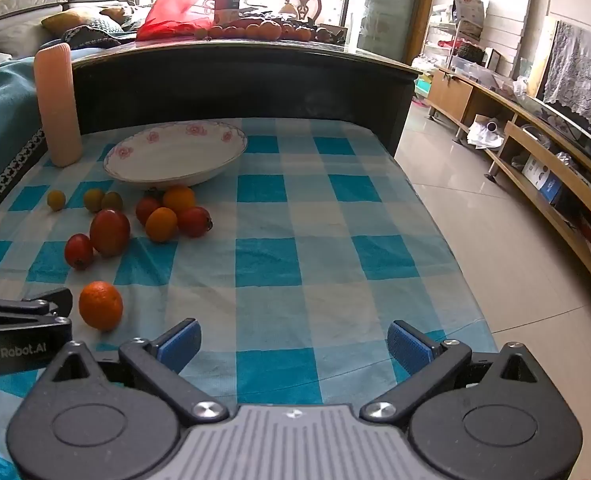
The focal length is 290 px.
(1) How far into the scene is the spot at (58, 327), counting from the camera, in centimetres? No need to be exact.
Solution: about 8 centimetres
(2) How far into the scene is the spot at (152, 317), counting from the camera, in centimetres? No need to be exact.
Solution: about 19 centimetres
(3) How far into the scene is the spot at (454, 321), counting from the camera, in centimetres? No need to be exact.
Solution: about 22 centimetres
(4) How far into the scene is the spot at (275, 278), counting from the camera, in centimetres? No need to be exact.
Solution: about 24 centimetres
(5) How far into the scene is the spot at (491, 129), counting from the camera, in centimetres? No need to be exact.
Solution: about 111 centimetres
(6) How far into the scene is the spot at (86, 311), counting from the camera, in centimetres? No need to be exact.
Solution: about 16 centimetres
